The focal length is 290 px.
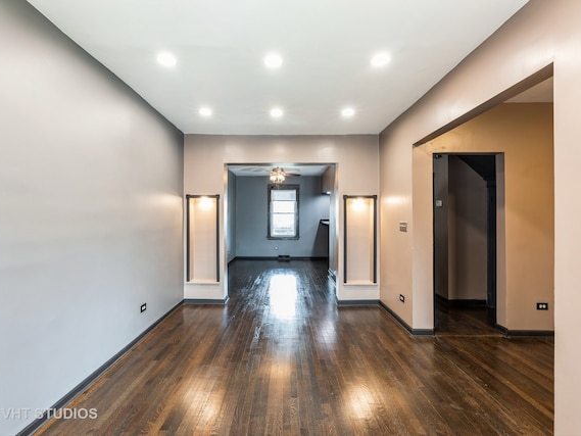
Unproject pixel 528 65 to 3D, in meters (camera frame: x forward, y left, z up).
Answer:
(2.05, -1.62, 1.04)

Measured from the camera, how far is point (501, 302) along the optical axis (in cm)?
399

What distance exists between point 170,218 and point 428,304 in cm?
394

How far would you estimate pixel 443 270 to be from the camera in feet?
17.3

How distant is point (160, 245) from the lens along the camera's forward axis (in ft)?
13.6

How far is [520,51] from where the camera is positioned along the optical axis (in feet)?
6.94

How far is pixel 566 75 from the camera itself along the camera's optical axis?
176 centimetres

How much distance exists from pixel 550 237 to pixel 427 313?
1860mm

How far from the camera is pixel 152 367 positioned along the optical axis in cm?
293

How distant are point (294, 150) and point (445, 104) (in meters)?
2.59

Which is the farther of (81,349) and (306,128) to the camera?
(306,128)

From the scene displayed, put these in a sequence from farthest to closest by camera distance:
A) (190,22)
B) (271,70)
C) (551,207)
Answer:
(551,207)
(271,70)
(190,22)

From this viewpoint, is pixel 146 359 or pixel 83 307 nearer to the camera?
pixel 83 307

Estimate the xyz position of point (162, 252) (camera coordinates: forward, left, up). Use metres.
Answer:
(4.21, 1.90, -0.51)

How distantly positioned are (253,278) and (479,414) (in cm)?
566

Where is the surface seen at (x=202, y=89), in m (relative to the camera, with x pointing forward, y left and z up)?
(3.29, 1.01, 1.48)

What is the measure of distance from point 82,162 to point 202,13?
5.32 feet

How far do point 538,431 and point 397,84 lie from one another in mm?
3258

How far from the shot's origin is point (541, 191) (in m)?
3.91

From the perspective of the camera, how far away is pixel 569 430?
1728mm

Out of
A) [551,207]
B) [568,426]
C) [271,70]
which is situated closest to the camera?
[568,426]

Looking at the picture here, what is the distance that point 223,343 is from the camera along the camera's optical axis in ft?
11.6

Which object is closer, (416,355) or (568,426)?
(568,426)
